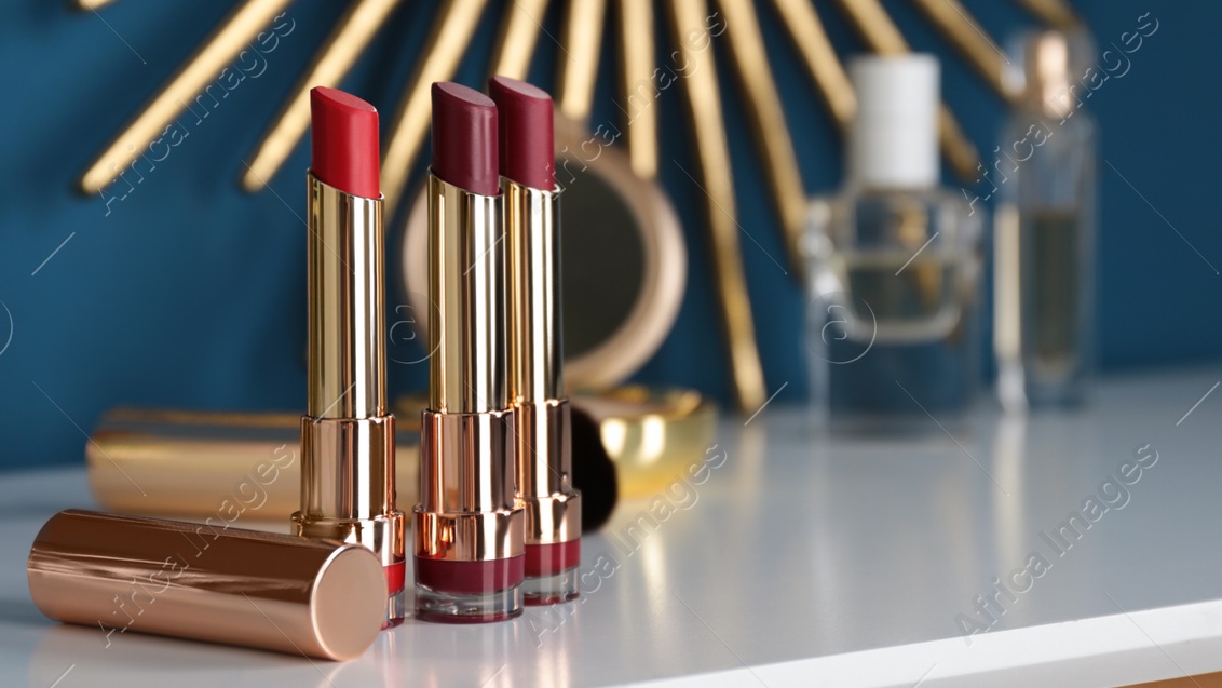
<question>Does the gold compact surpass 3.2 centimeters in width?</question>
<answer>yes</answer>
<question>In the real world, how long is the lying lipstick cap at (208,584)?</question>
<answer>around 6.5 centimeters</answer>
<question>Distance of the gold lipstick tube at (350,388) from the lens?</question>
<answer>around 47.8 centimeters</answer>
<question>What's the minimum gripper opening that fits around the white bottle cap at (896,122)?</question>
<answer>around 2.2 centimeters</answer>
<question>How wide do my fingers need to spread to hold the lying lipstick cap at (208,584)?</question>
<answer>around 2.1 centimeters</answer>
